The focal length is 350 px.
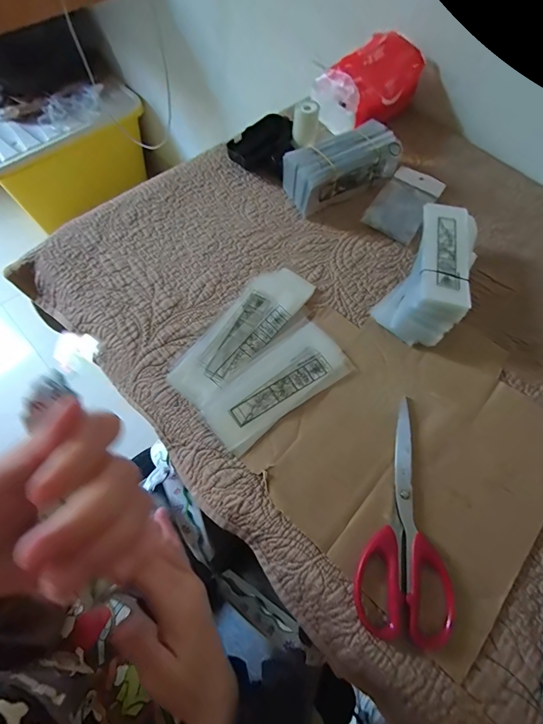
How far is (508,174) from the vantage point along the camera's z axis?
1.698 ft

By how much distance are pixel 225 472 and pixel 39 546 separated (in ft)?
0.68

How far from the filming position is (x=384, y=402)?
0.36 metres

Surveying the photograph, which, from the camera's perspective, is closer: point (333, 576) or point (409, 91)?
point (333, 576)

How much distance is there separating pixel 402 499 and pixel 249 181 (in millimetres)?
442

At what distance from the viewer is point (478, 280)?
440mm

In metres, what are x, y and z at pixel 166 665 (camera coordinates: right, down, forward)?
(-0.065, 0.188, 0.218)

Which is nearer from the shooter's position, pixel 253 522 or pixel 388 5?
pixel 253 522

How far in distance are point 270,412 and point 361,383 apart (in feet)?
0.33

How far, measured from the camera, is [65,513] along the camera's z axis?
5.26 inches

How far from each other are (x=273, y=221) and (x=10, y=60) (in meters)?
1.19

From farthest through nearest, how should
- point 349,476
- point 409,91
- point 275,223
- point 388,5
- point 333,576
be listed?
point 388,5 > point 409,91 > point 275,223 > point 349,476 > point 333,576

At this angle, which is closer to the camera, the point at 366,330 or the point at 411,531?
the point at 411,531

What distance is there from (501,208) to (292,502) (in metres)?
0.49

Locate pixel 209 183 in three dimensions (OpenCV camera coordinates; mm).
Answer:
(-87, -248, 490)

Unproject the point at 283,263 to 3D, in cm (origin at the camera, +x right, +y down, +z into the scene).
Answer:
(1.5, -12.2, 43.7)

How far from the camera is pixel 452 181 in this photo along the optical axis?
1.671ft

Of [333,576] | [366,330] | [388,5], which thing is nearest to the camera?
[333,576]

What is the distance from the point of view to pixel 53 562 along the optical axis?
130 millimetres

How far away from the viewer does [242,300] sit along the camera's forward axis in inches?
15.52

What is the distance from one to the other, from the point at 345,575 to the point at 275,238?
0.38m

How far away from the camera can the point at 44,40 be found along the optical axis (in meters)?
0.97

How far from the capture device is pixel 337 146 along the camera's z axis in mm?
453
